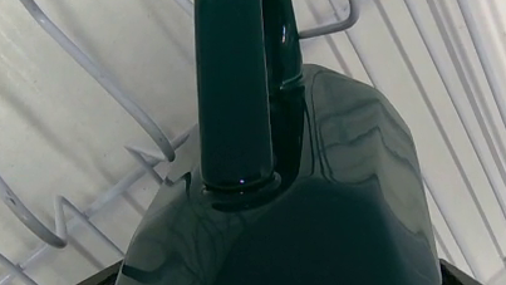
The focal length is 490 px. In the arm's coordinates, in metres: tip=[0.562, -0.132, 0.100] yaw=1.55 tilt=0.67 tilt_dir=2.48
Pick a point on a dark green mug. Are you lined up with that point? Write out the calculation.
Dark green mug: pixel (285, 256)
Going straight down, the gripper lands at: (288, 266)
Gap right in the image ≈ -0.020 m
Gap up in the image ≈ 0.028 m
Image right, in the arm's axes = (cos(yaw), sin(yaw)) = (cos(1.55), sin(1.55)) = (0.021, 1.000)
Image up, in the arm's axes = (-sin(yaw), cos(yaw)) = (-1.000, 0.021)
Move = gap right × image right + gap up × image up = -0.020 × (0.021, 1.000) + 0.028 × (-1.000, 0.021) = (-0.028, -0.019) m
Target = tip + move = (0.562, -0.132) + (-0.028, -0.019) = (0.534, -0.151) m
Distance to move = √((-0.028)² + (-0.019)²) = 0.034 m
Lined up (within 0.02 m)? 0.034 ≥ 0.02, so no
